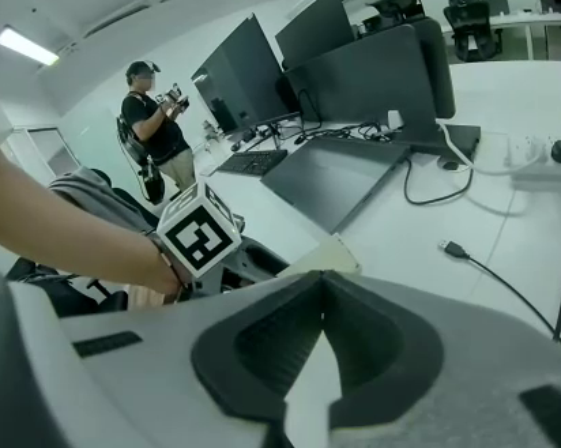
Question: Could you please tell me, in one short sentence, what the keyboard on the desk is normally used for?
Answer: It is normally used for typing text and commands into a computer.

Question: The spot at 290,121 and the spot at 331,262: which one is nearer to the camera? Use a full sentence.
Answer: Of the spot at 290,121 and the spot at 331,262, the camera is closer to the spot at 331,262.

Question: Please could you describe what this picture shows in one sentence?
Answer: A tilted wide-angle view from a gripper shows a white desk with monitors, a laptop and cables, an arm beside a cube with a black-and-white marker, and a person in a cap standing in the background holding a device.

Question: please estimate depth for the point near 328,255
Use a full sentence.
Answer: The point near 328,255 lies at roughly 0.301 meters from the camera.

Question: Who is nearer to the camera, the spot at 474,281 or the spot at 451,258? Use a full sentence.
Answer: Between the spot at 474,281 and the spot at 451,258, the lens is nearest to the spot at 474,281.

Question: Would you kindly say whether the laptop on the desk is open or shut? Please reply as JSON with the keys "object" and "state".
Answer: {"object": "laptop", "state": "shut"}

